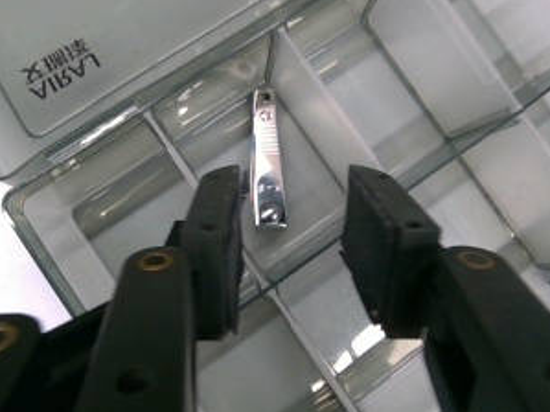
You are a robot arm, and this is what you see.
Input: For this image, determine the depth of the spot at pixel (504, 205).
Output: approximately 16 centimeters
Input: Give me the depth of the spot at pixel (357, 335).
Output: approximately 16 centimeters
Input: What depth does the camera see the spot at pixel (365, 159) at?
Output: approximately 13 centimeters
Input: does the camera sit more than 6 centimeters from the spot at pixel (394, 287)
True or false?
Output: true
